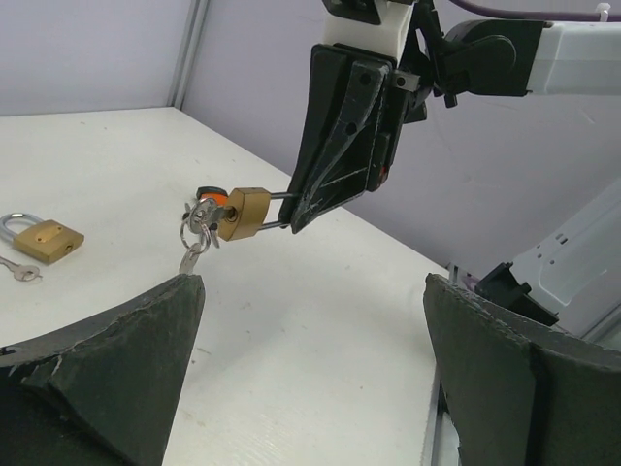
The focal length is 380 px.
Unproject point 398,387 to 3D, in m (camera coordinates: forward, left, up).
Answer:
(0.433, -0.100, -0.172)

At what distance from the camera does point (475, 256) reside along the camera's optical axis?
0.774 m

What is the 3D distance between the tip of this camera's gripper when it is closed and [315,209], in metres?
0.134

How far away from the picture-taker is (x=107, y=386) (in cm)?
8.3

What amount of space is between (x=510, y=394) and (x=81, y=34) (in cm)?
77.2

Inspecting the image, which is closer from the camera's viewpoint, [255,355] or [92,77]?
[255,355]

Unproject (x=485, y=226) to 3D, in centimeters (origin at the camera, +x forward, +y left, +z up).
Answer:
(74.6, -34.4, 2.0)

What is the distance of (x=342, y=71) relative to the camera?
0.251 metres

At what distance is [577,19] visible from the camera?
32.0 centimetres

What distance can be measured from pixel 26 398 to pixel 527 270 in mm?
476

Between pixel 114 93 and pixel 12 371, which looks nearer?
pixel 12 371

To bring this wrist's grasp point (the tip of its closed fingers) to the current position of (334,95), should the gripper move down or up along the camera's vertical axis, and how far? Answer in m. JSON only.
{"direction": "up", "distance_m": 0.113}

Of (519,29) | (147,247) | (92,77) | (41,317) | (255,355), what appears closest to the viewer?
(519,29)

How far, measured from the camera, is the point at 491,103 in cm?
66.8

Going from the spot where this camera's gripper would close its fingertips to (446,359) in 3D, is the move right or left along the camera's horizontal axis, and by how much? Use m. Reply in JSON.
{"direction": "right", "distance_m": 0.044}

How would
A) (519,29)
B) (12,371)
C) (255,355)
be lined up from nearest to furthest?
(12,371) < (519,29) < (255,355)

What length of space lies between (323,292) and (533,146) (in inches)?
18.41

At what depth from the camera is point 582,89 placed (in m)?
0.319

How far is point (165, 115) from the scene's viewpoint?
80.5cm

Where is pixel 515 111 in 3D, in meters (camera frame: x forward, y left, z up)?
(0.658, -0.357, 0.219)

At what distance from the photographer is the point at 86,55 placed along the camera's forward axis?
643mm

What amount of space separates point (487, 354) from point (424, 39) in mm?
293

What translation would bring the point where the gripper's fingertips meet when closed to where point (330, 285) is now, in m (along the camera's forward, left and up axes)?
(0.393, -0.027, -0.052)

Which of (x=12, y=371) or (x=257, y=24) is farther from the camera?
(x=257, y=24)

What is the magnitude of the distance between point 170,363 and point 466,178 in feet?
2.349

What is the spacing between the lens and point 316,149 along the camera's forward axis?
0.868 ft

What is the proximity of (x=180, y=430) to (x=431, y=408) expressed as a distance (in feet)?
0.904
